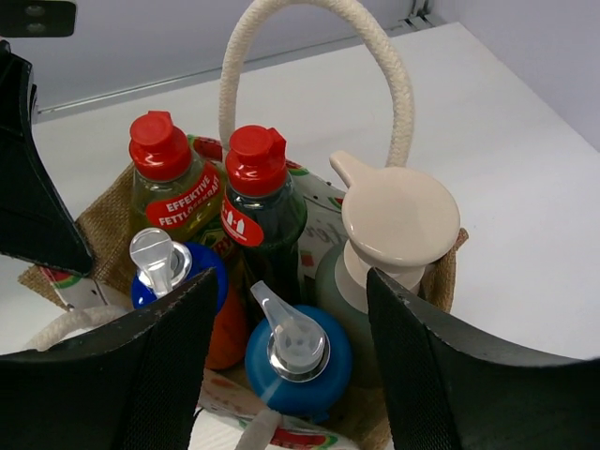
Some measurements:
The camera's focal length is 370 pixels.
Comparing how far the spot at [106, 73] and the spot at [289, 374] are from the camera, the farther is the spot at [106, 73].
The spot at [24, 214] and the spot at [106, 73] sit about 43.8 cm from each other.
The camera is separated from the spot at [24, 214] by 19.4 cm.
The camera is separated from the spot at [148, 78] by 57.2 cm.
